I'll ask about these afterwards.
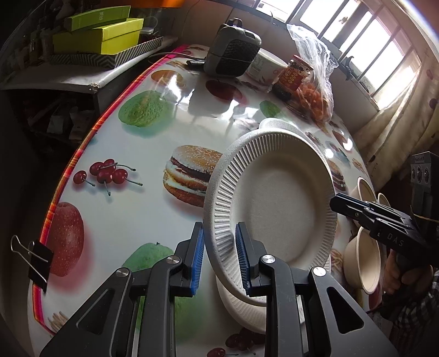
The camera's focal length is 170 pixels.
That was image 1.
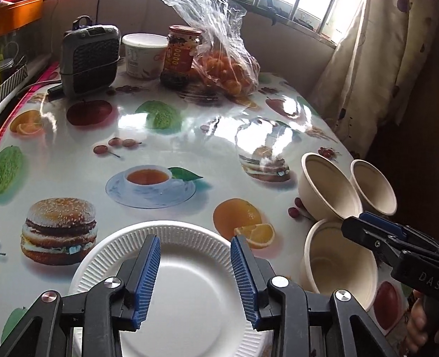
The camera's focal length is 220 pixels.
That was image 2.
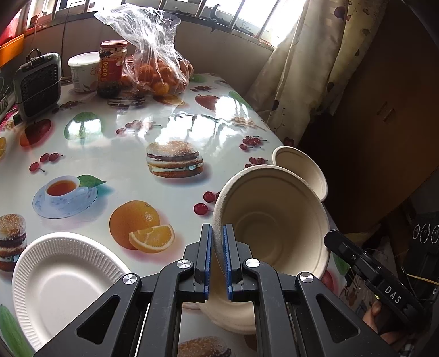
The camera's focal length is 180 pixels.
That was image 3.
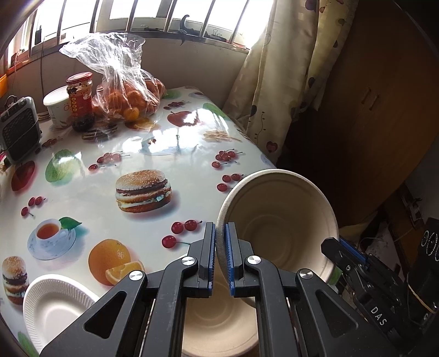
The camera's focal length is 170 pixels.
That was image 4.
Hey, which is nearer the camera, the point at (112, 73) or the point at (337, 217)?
the point at (112, 73)
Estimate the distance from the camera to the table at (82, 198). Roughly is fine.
21 centimetres
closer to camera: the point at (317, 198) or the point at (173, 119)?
the point at (317, 198)
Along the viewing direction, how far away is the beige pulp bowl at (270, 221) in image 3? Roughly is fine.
19 centimetres
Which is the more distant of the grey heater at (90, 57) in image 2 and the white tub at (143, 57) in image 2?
the white tub
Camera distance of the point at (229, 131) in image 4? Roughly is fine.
42 centimetres
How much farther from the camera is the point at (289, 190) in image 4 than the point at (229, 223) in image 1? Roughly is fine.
4 centimetres
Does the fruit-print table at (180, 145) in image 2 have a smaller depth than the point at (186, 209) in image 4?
no
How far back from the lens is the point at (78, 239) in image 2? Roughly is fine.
18 centimetres
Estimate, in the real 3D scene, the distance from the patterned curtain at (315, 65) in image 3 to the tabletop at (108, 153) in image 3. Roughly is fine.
64 centimetres
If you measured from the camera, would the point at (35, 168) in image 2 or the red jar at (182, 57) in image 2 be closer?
the point at (35, 168) in image 2
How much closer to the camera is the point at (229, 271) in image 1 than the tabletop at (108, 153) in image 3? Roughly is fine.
12 centimetres
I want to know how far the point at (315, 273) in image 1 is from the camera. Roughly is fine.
6 centimetres
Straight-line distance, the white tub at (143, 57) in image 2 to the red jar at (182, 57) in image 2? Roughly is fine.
9 centimetres
